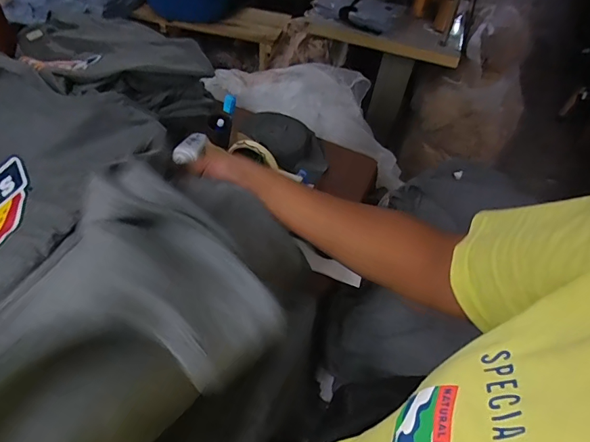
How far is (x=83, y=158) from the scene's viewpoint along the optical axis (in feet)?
2.11

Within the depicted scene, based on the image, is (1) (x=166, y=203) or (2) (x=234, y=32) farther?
(2) (x=234, y=32)

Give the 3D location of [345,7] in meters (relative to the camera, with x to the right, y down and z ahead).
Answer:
(0.168, -0.712, 1.382)

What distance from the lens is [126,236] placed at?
31.6 centimetres

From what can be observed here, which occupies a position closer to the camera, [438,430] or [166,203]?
[438,430]

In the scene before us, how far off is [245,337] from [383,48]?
129.9 cm

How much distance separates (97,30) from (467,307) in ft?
2.71

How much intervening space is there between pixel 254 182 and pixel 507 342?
1.032 feet

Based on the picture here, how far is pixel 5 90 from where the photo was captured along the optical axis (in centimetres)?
61.3

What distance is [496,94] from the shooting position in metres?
1.28

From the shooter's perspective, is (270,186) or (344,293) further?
(344,293)

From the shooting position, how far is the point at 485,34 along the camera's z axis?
1.53m

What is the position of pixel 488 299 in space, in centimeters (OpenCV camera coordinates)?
(14.8, 6.0, 31.9)

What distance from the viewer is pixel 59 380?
26.5 cm

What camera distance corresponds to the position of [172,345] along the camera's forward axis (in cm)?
25.4

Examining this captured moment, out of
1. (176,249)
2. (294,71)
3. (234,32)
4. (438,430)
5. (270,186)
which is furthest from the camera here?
(234,32)

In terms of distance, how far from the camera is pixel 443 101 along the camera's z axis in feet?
4.16

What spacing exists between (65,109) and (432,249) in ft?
1.79

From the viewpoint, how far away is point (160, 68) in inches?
26.95

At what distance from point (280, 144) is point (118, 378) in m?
0.53

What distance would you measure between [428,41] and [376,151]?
0.62 metres

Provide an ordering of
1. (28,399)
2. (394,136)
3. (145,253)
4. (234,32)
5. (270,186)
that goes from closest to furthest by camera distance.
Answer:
(28,399), (145,253), (270,186), (394,136), (234,32)

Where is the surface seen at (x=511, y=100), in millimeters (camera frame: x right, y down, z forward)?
(689, -384, 1321)
